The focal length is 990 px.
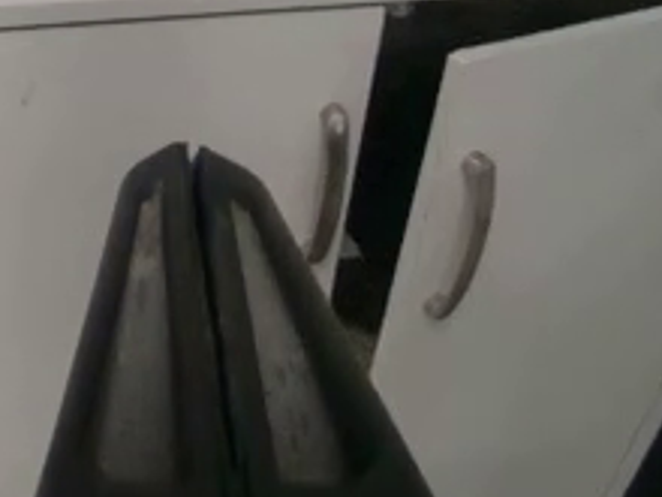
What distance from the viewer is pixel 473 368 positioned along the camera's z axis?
0.56m

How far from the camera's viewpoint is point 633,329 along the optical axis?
605 mm

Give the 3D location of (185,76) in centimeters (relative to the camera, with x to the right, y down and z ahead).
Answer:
(-5.8, -6.8, 39.0)

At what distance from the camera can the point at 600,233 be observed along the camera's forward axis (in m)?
0.53

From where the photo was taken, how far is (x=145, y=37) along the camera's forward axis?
1.217 ft

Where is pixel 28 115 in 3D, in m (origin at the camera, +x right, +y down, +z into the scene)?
(-0.117, -0.052, 0.371)

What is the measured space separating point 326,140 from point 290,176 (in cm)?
2.3

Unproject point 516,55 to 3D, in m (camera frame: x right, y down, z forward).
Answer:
(0.073, -0.079, 0.429)

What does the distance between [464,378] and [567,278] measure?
0.07 m

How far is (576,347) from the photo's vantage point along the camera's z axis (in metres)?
0.59

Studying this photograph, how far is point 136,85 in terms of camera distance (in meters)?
0.38

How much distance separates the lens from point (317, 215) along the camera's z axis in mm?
458

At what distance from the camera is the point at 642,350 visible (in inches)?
24.52

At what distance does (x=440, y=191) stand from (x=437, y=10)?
7.9 cm

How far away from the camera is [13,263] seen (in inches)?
16.21
